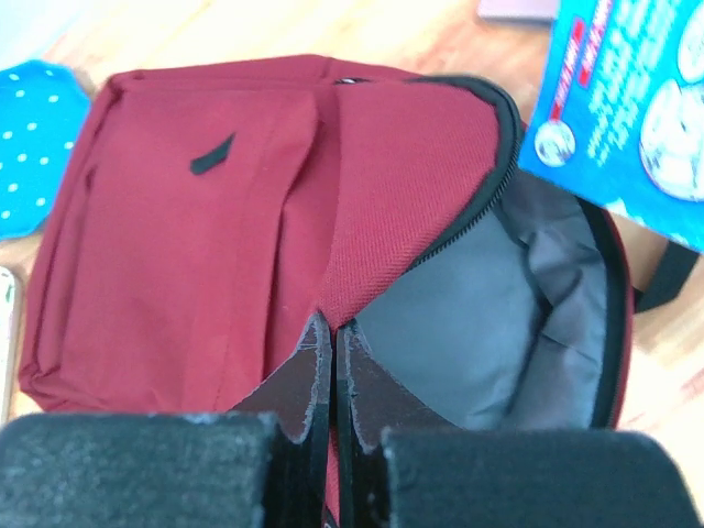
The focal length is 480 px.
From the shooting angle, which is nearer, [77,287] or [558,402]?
[558,402]

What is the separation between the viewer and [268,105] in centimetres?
35.8

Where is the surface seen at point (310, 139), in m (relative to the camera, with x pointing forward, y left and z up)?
(0.334, 0.029, 0.087)

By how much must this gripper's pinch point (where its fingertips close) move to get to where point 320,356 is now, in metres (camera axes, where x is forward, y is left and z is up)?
(-0.044, 0.002, -0.002)

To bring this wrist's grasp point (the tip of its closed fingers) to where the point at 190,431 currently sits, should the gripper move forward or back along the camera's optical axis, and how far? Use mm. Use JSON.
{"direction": "back", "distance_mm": 117}

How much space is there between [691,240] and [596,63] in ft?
0.30

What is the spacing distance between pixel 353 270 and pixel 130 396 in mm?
288

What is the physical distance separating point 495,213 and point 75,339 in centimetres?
33.7

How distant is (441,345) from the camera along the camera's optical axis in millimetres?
332

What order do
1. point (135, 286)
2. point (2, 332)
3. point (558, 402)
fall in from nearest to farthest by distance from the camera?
point (558, 402), point (135, 286), point (2, 332)

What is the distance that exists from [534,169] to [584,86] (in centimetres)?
4.9

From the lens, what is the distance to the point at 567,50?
236mm

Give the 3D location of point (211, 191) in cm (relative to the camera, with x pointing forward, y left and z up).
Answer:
(35.6, 10.6, 5.4)

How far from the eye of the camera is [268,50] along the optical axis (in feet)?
1.46

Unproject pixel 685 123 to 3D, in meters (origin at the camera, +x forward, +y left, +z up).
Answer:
(0.204, -0.142, 0.059)

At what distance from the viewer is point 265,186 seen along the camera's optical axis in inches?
13.35

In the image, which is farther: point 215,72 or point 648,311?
point 215,72

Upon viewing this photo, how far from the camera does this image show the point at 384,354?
1.118 feet

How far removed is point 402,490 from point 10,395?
550mm

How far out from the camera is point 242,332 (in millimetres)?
323

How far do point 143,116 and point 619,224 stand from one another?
1.209ft

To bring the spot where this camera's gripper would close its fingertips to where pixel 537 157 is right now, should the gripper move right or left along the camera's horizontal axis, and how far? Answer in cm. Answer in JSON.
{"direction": "right", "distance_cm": 10.7}

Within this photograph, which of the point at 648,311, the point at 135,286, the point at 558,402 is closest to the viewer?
the point at 558,402

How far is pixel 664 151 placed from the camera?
0.699 feet

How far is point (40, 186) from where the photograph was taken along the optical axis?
0.48m

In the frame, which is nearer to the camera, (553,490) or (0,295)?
(553,490)

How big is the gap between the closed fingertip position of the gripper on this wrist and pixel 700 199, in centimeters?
17.2
